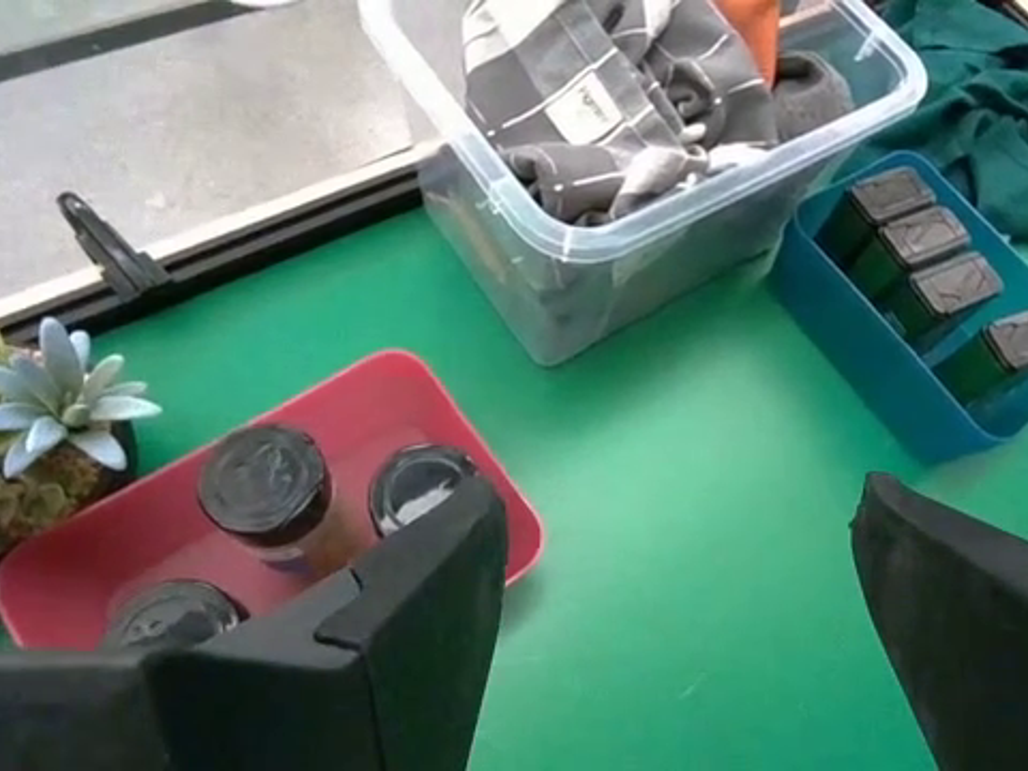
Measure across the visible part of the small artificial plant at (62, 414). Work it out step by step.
Real size ≈ 5.5 cm
Edges: (12, 359), (113, 469)
Size in the image = √((113 - 12)² + (469 - 359)²) = 149 px
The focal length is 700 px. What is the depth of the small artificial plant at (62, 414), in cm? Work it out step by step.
Depth = focal length · real size / size in the image = 700 · 5.5 / 149 = 25.8 cm
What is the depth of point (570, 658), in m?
0.355
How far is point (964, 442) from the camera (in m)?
0.400
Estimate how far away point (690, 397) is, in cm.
43.2
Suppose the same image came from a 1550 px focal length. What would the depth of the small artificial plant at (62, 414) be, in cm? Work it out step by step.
Depth = focal length · real size / size in the image = 1550 · 5.5 / 149 = 57.2 cm
